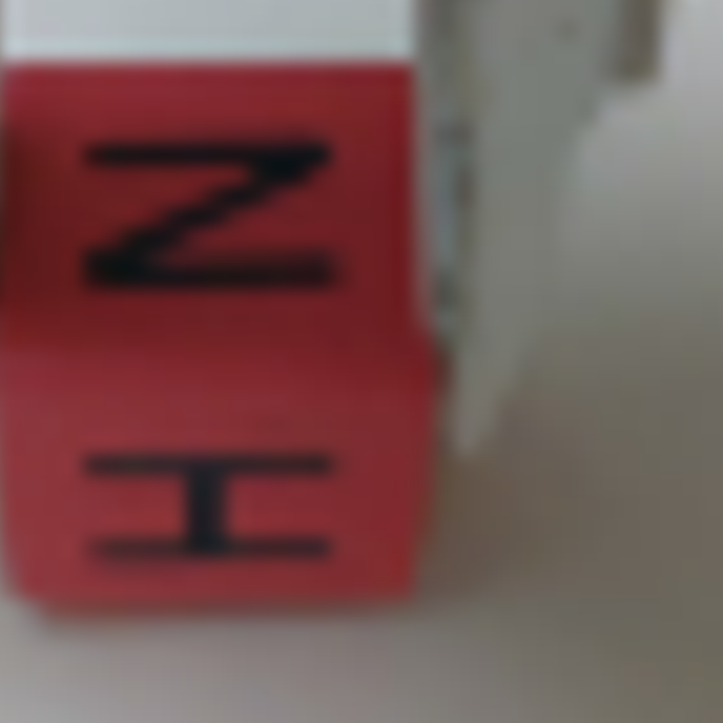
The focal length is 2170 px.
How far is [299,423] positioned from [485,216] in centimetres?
3.0

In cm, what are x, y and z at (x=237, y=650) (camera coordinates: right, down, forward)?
(-1.1, 2.6, 19.6)

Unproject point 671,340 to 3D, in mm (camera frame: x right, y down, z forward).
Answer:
(31, -2, 217)

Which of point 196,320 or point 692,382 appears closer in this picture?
point 196,320

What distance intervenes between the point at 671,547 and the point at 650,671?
0.01 m

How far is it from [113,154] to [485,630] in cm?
5.5

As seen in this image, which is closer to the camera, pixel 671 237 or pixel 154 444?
pixel 154 444

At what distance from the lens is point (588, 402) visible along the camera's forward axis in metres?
0.21

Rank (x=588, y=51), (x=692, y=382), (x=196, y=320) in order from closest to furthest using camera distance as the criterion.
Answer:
1. (x=588, y=51)
2. (x=196, y=320)
3. (x=692, y=382)

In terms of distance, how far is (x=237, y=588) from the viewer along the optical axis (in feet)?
0.65

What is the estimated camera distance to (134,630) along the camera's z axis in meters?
0.20

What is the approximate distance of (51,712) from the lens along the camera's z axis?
19.2cm

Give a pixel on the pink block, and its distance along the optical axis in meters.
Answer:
[216, 361], 0.191 meters

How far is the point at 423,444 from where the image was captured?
0.654ft

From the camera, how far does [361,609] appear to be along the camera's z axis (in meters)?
0.20

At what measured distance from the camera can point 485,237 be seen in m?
0.18

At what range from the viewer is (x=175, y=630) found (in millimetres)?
197
